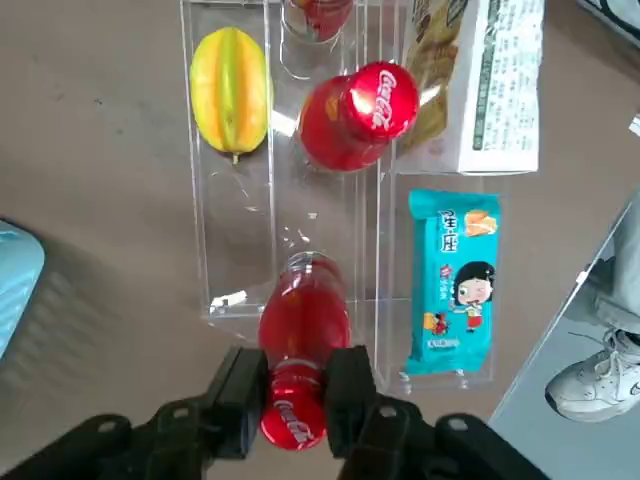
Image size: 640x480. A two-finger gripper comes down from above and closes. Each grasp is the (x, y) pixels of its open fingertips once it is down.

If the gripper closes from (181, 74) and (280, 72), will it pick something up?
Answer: Yes

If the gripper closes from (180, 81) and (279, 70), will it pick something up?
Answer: Yes

